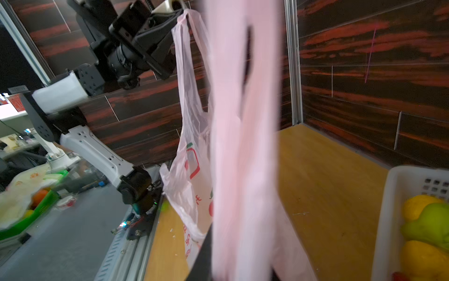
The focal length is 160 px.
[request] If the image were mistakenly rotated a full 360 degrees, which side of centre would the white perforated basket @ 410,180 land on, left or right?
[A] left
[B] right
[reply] B
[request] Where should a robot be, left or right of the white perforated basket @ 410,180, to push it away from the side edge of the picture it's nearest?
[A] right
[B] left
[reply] A
